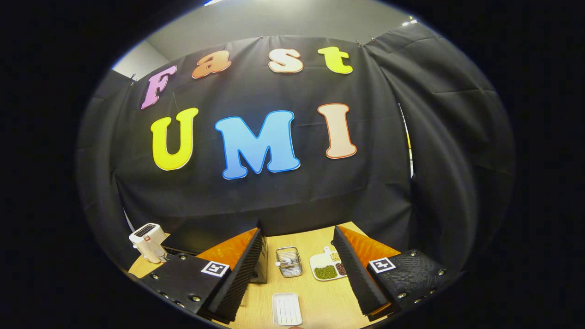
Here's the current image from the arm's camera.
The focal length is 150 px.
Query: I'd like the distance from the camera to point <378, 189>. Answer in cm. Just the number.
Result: 68.5
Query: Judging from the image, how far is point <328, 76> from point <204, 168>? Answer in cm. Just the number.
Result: 81.8
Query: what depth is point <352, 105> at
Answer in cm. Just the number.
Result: 67.4
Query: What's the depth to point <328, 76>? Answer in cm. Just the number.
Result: 65.4
